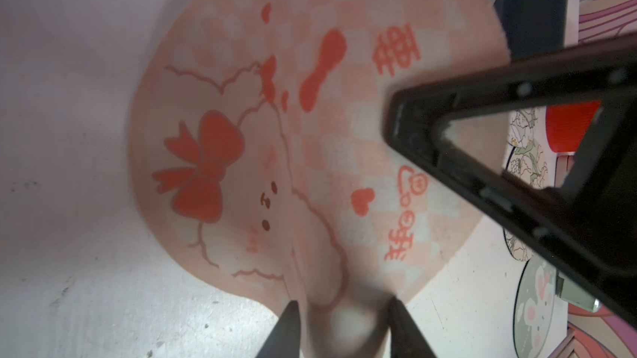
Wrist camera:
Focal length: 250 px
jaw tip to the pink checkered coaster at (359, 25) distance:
3.7 inches
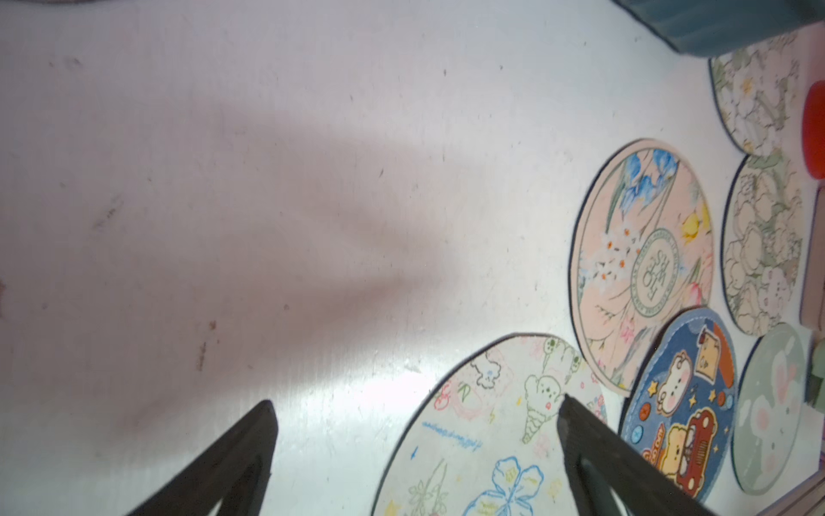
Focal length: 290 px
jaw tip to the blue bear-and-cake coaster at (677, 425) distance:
11.1 inches
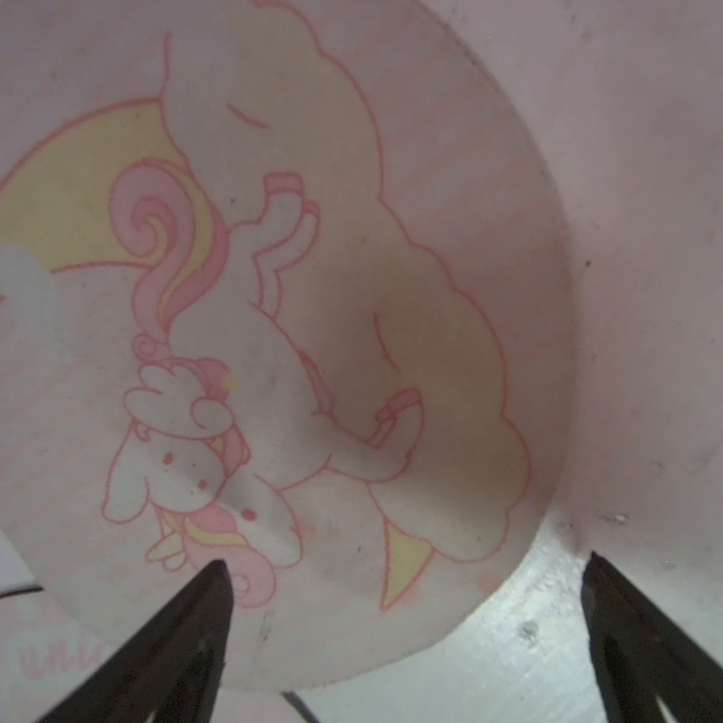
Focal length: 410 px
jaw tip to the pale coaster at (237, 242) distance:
3.4 inches
